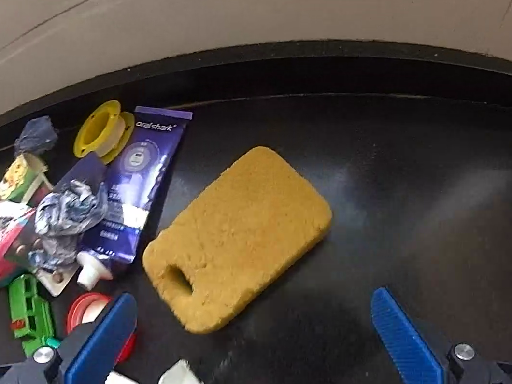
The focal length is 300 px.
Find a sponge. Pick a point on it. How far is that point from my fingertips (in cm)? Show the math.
Where the fingertips would meet: pixel (257, 293), depth ≈ 12.9 cm
Sponge: pixel (260, 217), depth ≈ 15.8 cm
Ahead = object depth − fingertip depth = 15.8 − 12.9 = 2.9 cm
Right of the fingertips ≈ 0.2 cm
Down from the fingertips ≈ -3.3 cm
Total distance = √(ahead² + right² + down²) = √(2.9² + 0.2² + (-3.3)²) = 4.4 cm
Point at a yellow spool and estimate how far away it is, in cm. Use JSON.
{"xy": [104, 134], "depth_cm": 20.0}
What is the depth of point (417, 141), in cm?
19.0
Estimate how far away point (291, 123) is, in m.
0.210
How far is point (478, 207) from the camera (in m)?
0.167
